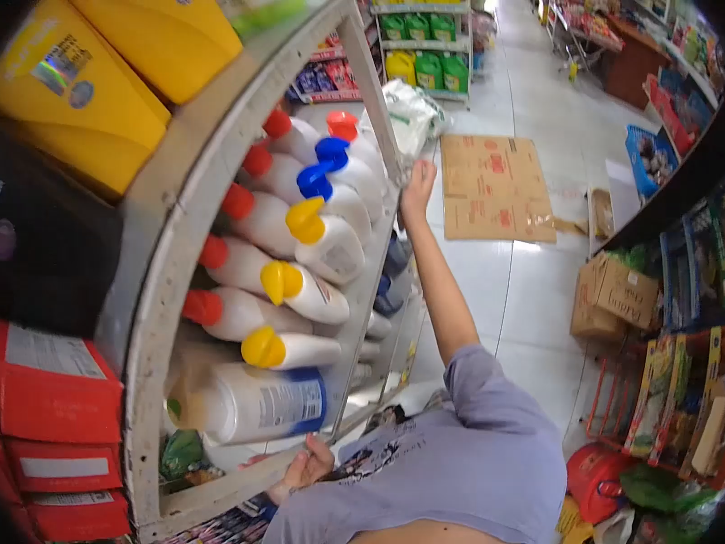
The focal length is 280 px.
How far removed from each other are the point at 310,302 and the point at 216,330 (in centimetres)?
9.9

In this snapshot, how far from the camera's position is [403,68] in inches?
57.66

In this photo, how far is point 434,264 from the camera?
39.9 cm

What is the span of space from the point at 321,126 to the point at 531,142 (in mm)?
1682

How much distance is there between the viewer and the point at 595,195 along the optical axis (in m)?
1.042

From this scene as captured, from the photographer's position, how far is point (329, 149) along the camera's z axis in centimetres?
27.5

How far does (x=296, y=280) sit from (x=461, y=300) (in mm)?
236

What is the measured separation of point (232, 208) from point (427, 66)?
180.7 cm

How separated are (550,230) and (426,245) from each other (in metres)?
1.200

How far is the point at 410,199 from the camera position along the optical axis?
15.96 inches

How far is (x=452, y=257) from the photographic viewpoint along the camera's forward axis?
51.50 inches

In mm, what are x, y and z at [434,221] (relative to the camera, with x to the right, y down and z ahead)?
(367, -261, 1377)

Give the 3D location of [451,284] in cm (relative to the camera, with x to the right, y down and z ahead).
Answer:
(12.8, 1.8, 38.5)

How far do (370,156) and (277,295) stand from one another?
0.201m

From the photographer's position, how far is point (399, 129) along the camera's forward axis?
4.546 feet

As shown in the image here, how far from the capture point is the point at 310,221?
0.258 metres

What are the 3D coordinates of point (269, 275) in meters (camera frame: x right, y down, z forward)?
(-0.081, 0.003, 0.233)

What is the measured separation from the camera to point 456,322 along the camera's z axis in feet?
1.174
